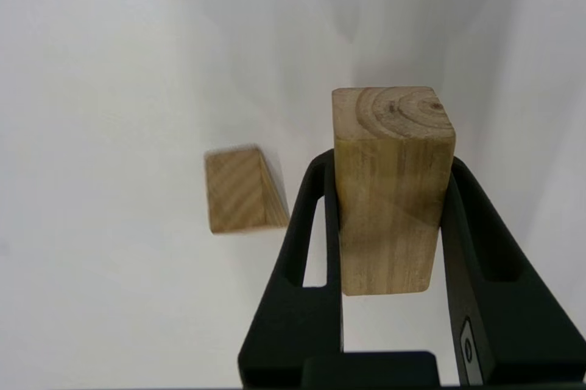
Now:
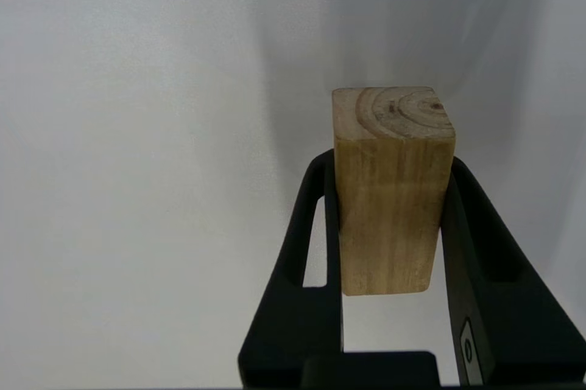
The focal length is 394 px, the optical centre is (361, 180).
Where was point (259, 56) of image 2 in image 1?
out of view
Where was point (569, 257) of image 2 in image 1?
out of view
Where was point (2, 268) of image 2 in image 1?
out of view
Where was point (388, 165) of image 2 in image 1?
moved
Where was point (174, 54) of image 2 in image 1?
out of view
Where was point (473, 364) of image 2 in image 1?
on the gripper
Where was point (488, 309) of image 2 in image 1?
on the gripper
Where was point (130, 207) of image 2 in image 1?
out of view
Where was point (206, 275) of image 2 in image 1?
out of view
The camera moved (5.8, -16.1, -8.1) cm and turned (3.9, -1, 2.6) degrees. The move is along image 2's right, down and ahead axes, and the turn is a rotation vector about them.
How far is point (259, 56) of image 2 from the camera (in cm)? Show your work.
Same point in image 1: out of view, so can't triangulate
Depth by eye: about 12.4 cm
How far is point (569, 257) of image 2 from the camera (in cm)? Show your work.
Same point in image 1: out of view, so can't triangulate
Depth by eye: about 17.4 cm
